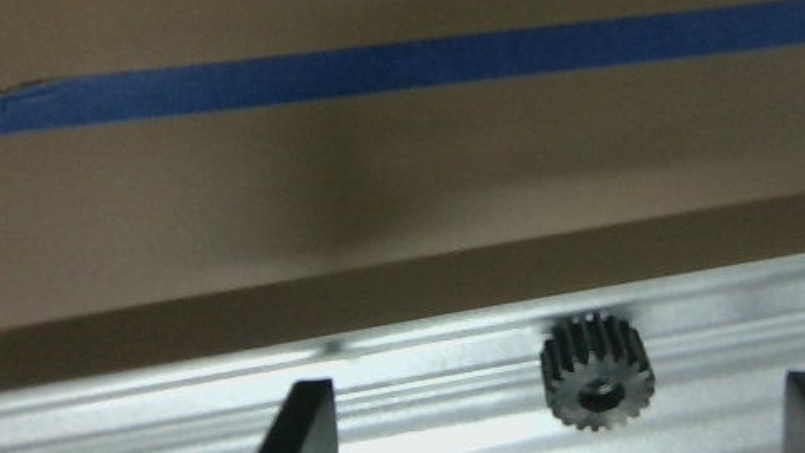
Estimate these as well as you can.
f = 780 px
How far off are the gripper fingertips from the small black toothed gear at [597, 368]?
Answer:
Approximately 14 mm.
